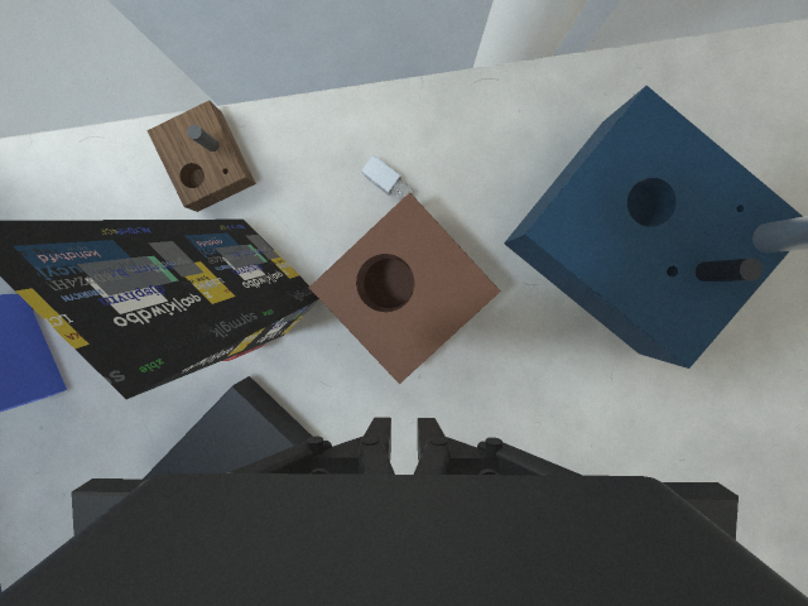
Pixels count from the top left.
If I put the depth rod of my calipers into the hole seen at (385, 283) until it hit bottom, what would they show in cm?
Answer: 4.9
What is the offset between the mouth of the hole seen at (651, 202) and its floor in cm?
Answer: 2.3
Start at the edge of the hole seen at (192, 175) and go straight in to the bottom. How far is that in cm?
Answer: 1.4
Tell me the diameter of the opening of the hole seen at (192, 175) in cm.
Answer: 2.0
